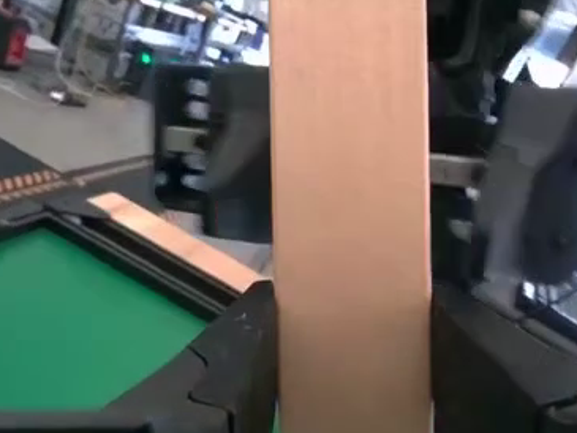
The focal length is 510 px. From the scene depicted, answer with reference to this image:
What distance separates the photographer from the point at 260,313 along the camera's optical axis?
0.09 metres

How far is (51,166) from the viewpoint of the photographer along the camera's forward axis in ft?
8.73

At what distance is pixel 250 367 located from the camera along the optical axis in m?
0.07

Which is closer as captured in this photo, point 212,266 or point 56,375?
point 56,375

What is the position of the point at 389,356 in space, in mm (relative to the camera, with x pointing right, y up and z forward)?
(19, -27, 96)

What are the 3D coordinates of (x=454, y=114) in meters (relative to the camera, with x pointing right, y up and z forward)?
(0.058, 0.036, 0.179)

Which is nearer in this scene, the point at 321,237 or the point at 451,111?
the point at 321,237

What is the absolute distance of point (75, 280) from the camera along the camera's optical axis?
0.55 meters

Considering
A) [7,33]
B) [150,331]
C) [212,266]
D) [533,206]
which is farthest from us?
[7,33]

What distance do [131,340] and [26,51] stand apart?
3.86 meters

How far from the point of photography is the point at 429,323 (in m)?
0.10

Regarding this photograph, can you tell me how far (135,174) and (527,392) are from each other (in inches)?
123.91

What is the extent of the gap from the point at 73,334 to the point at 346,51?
18.09 inches

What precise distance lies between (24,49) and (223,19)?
1916 mm

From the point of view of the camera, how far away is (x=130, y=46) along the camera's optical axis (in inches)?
170.41

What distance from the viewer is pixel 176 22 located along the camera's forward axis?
14.919 feet

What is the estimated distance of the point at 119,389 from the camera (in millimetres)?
445

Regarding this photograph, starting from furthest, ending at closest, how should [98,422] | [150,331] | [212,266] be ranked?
[212,266]
[150,331]
[98,422]

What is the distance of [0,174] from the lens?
236.9 cm

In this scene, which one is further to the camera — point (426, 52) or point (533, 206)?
point (533, 206)

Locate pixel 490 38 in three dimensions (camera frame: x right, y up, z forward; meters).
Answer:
(0.075, 0.066, 0.188)

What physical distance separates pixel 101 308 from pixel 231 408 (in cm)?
51.0
